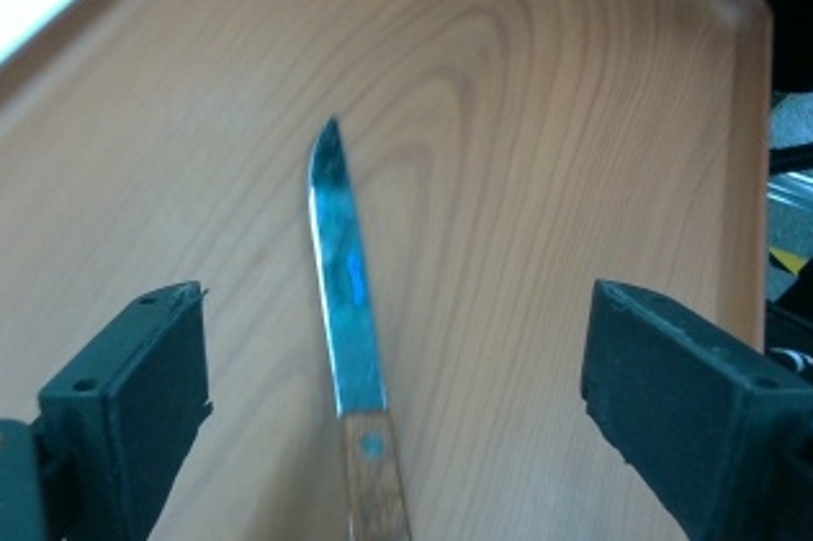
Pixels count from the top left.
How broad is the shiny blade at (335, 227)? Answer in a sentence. The breadth of the shiny blade at (335, 227) is about 0.5 inches.
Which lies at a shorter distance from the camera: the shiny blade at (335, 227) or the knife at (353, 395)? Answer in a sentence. Of the knife at (353, 395) and the shiny blade at (335, 227), the one nearer the lens is the knife.
